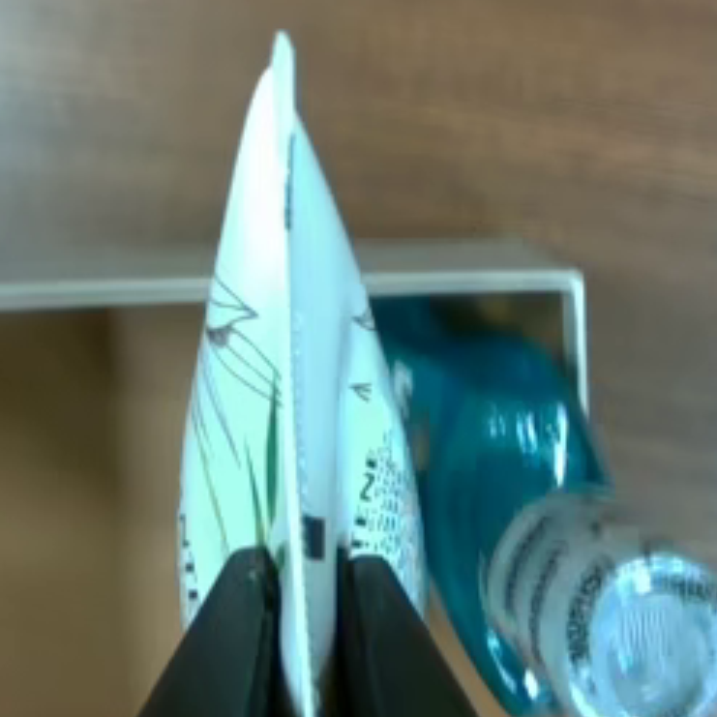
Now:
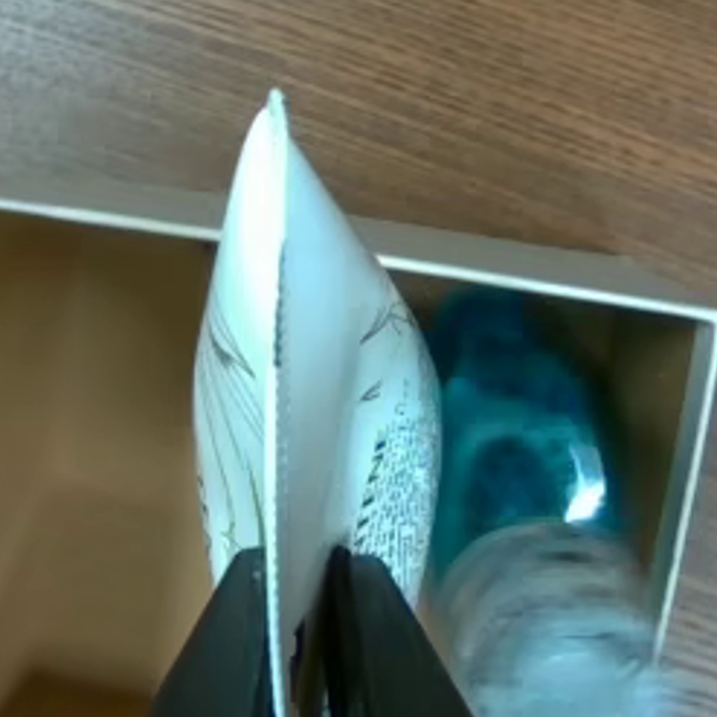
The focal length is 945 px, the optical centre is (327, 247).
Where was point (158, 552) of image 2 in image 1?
[115, 617]
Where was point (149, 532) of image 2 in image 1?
[103, 599]
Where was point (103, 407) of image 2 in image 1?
[33, 484]
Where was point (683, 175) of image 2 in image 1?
[550, 148]
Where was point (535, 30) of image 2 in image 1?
[381, 35]
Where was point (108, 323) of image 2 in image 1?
[22, 399]
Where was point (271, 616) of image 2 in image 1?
on the gripper
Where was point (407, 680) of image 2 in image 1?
on the gripper
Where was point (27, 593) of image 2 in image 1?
out of view
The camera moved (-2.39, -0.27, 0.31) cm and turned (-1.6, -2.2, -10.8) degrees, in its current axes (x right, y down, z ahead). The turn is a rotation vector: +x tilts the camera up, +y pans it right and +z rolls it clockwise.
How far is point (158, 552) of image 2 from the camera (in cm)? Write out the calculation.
Match in image 1: (115, 617)
Lens distortion: small
Without the rotation = (115, 617) rotated by (1.6, 2.2, 10.8) degrees = (93, 542)
Disparity in x = 93 - 158 = -65 px
Pixels from centre = 93 - 327 = -234 px
Depth = (focal length * move right - pixels from centre * move ahead) / disparity = (945 * (-2.39) - (-234) * 0.31) / (-65) = (-2258.55 - (-72.54)) / (-65) = -2186.01 / (-65) = 33.6 cm
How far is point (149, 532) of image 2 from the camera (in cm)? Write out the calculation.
Match in image 1: (103, 599)
Lens distortion: small
Without the rotation = (103, 599) rotated by (1.6, 2.2, 10.8) degrees = (85, 523)
Disparity in x = 85 - 149 = -64 px
Pixels from centre = 85 - 327 = -242 px
Depth = (focal length * move right - pixels from centre * move ahead) / disparity = (945 * (-2.39) - (-242) * 0.31) / (-64) = (-2258.55 - (-75.02)) / (-64) = -2183.53 / (-64) = 34.1 cm
